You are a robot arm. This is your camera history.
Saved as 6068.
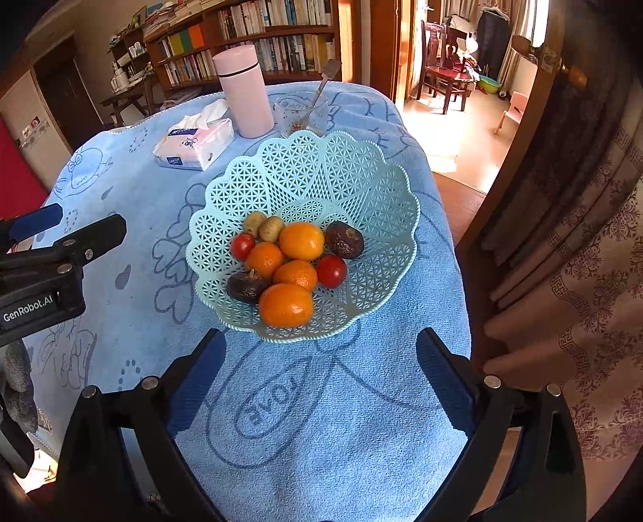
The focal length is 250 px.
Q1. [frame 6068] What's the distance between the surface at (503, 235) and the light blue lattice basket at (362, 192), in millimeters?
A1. about 956 mm

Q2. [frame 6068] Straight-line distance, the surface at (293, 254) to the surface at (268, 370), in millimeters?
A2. about 106 mm

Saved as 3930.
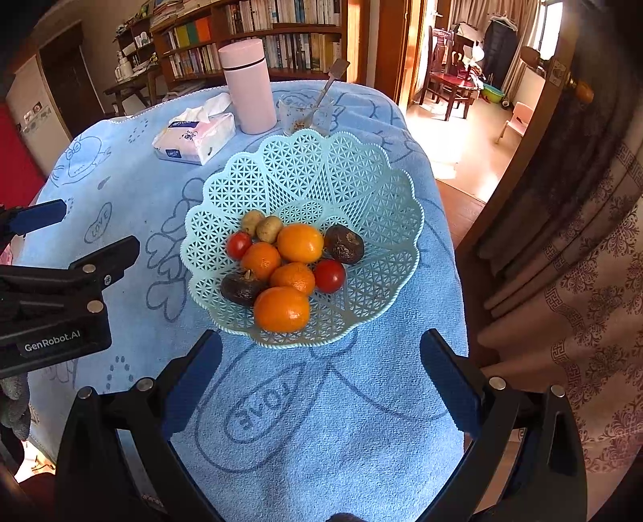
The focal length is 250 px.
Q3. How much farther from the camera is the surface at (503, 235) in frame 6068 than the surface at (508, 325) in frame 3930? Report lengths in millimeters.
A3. 217 mm

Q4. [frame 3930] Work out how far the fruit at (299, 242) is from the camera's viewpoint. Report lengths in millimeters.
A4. about 210 mm

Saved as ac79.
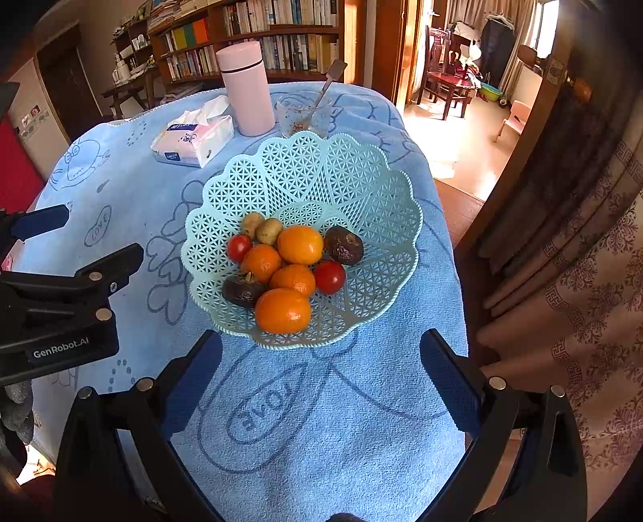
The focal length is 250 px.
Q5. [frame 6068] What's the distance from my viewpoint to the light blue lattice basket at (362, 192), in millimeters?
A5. about 246 mm

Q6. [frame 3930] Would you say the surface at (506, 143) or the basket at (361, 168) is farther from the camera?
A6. the surface at (506, 143)

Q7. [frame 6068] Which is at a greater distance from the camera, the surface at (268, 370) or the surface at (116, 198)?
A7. the surface at (116, 198)

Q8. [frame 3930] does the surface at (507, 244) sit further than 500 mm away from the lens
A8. yes

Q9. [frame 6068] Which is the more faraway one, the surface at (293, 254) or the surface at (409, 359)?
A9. the surface at (293, 254)

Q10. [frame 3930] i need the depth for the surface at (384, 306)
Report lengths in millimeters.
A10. about 159 mm

